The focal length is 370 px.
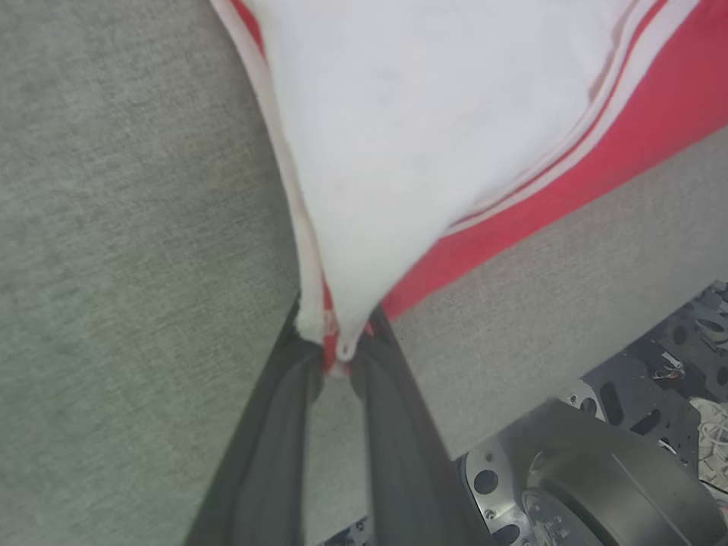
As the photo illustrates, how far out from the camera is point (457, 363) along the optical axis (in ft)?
0.458

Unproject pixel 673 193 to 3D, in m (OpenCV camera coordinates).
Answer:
(0.128, -0.033, 0.152)

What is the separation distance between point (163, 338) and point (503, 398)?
4.93 inches

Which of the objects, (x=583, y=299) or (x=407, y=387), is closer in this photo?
(x=407, y=387)

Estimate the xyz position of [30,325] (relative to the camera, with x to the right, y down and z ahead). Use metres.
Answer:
(-0.088, 0.014, 0.093)

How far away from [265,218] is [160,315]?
1.58 inches

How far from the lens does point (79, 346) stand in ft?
0.319

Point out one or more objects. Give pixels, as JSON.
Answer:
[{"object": "garment", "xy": [413, 136]}]

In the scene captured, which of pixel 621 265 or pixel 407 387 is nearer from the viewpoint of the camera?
pixel 407 387

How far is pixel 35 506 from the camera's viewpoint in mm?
102

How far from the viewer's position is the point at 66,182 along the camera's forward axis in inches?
3.52

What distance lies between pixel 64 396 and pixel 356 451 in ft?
0.304

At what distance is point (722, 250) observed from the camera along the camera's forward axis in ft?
0.553

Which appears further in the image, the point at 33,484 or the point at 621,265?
the point at 621,265

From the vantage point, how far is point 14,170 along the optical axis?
8.6 cm

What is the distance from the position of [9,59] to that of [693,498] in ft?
1.417

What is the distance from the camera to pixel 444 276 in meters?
0.125

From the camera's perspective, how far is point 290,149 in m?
0.099
